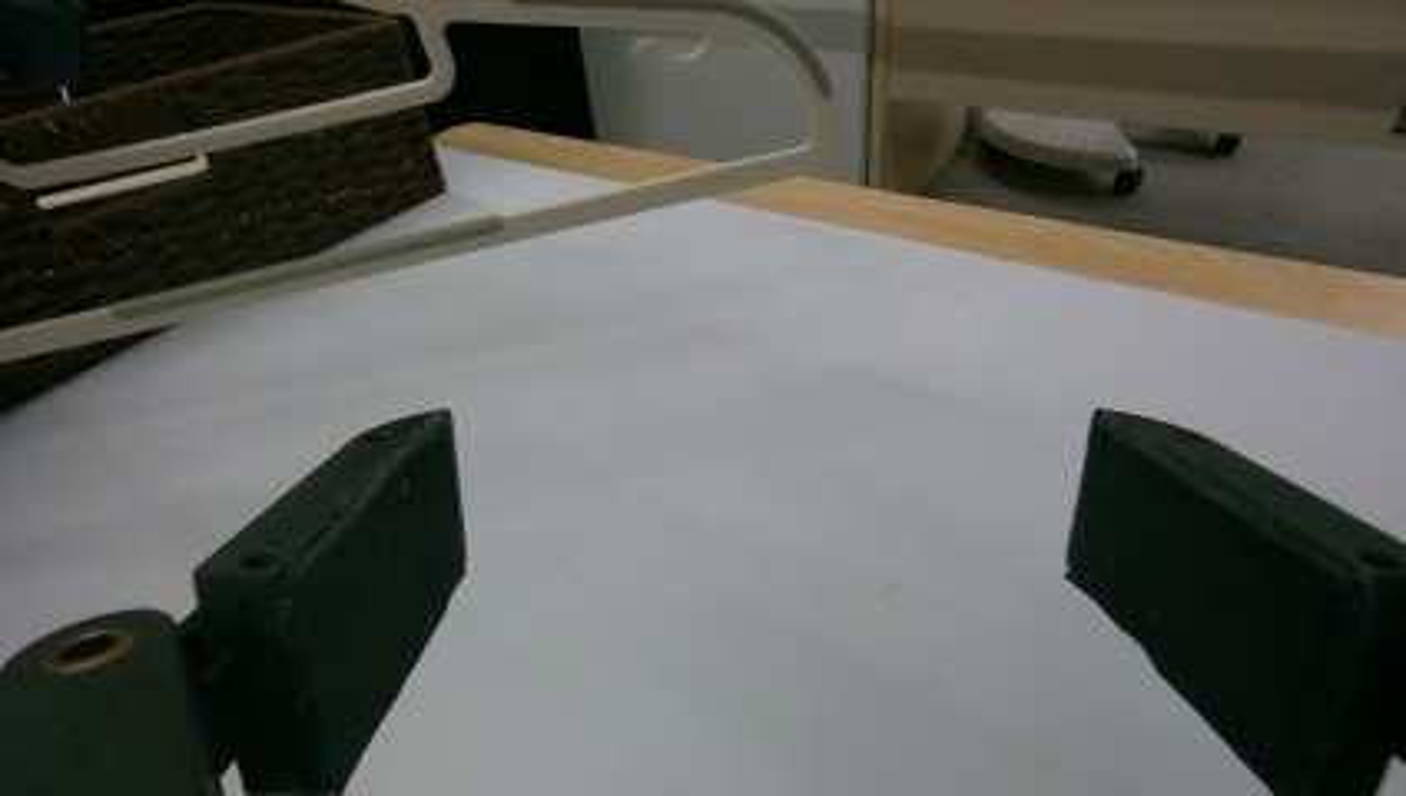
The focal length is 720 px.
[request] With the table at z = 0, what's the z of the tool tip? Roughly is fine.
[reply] 13 cm.
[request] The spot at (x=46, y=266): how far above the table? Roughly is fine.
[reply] 6 cm.
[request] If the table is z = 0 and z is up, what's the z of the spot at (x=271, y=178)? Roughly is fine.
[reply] 6 cm.
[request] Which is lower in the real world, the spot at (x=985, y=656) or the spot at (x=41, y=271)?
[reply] The spot at (x=985, y=656).
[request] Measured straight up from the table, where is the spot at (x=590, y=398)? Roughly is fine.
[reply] 0 cm.
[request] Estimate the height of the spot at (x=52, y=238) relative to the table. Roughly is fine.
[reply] 7 cm.
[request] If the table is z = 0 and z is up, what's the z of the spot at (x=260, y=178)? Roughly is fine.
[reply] 6 cm.
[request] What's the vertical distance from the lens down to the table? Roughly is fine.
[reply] 20 cm.
